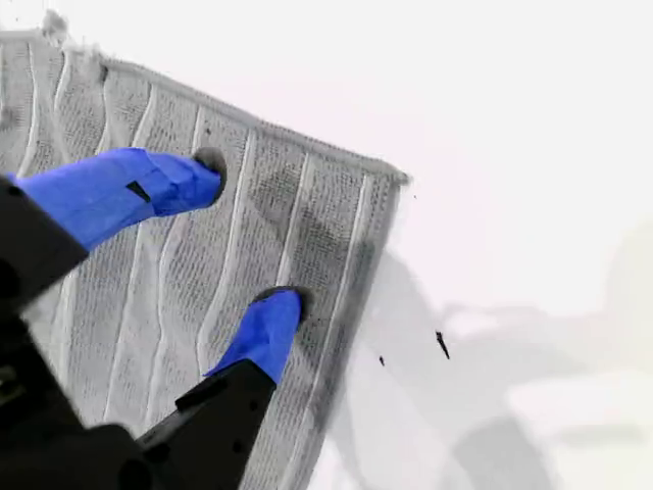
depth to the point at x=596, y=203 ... 14.4cm.
